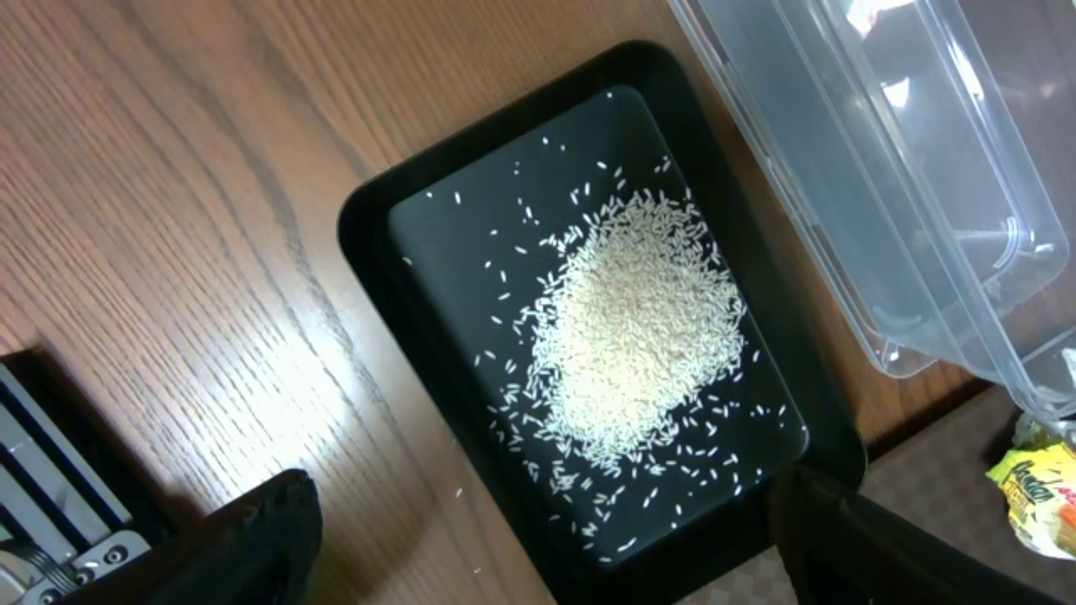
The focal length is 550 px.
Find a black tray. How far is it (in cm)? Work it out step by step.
Pixel: (617, 111)
Endpoints: (489, 118), (733, 565)
Size in pixels = √((733 − 489)² + (565 − 118)²) = 509 px
Actual size ≈ 29.0 cm
Depth = focal length × actual size / size in pixels = 550 × 29.0 / 509 = 31.3 cm
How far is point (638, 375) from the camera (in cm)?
31.7
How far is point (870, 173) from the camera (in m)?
0.243
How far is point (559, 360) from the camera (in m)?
0.312
